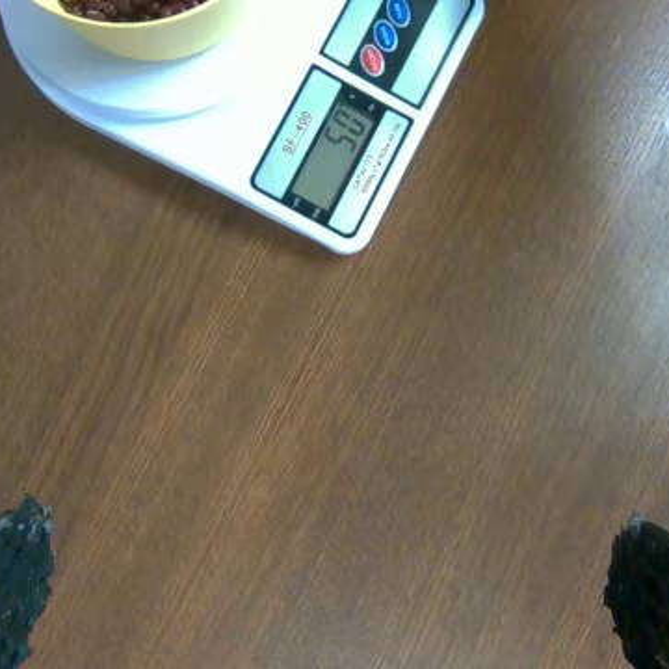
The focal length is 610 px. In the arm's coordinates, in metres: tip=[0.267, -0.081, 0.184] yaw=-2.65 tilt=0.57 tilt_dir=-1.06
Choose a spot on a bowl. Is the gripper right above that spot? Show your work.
Bowl: pixel (173, 38)
Where the gripper would land: (342, 454)
Gap right in the picture ≈ -0.069 m
Gap up in the picture ≈ 0.167 m
Picture right, in the arm's axes = (cos(yaw), sin(yaw)) = (cos(-2.65), sin(-2.65)) = (-0.882, -0.472)
Picture up, in the arm's axes = (-sin(yaw), cos(yaw)) = (0.472, -0.882)
Move = gap right × picture right + gap up × picture up = -0.069 × (-0.882, -0.472) + 0.167 × (0.472, -0.882) = (0.140, -0.115) m
New position = tip + move = (0.267, -0.081) + (0.140, -0.115) = (0.407, -0.196) m
Distance to move = √(0.140² + (-0.115)²) = 0.181 m
Lined up (within 0.02 m)? 0.181 ≥ 0.02, so no
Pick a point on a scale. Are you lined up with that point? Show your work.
Scale: pixel (288, 118)
Where the gripper would land: (342, 454)
Gap right in the picture ≈ -0.028 m
Gap up in the picture ≈ 0.158 m
Picture right, in the arm's axes = (cos(yaw), sin(yaw)) = (cos(-2.65), sin(-2.65)) = (-0.882, -0.472)
Picture up, in the arm's axes = (-sin(yaw), cos(yaw)) = (0.472, -0.882)
Move = gap right × picture right + gap up × picture up = -0.028 × (-0.882, -0.472) + 0.158 × (0.472, -0.882) = (0.099, -0.126) m
New position = tip + move = (0.267, -0.081) + (0.099, -0.126) = (0.366, -0.207) m
Distance to move = √(0.099² + (-0.126)²) = 0.160 m
Lined up (within 0.02 m)? 0.160 ≥ 0.02, so no
